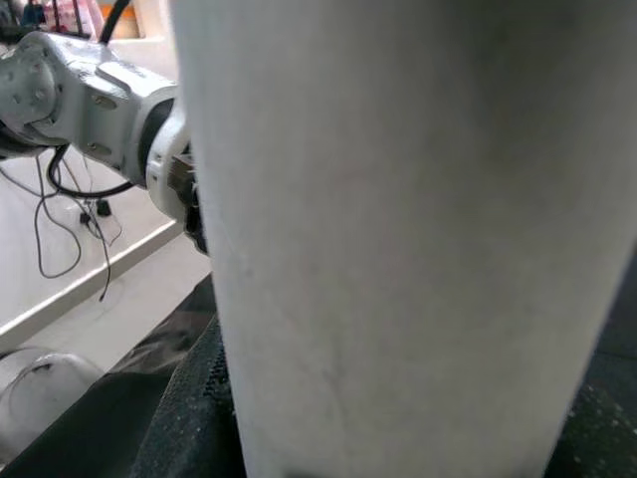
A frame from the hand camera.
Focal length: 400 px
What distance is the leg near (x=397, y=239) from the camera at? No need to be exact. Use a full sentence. From the look of it, the leg near (x=397, y=239) is 46 mm from the camera.
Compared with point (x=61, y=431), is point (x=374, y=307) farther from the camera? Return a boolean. false
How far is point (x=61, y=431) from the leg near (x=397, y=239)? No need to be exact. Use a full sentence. The distance separating point (x=61, y=431) and the leg near (x=397, y=239) is roughly 183 mm.
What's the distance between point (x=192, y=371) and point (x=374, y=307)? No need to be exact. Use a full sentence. distance from point (x=192, y=371) to point (x=374, y=307) is roughly 37 mm
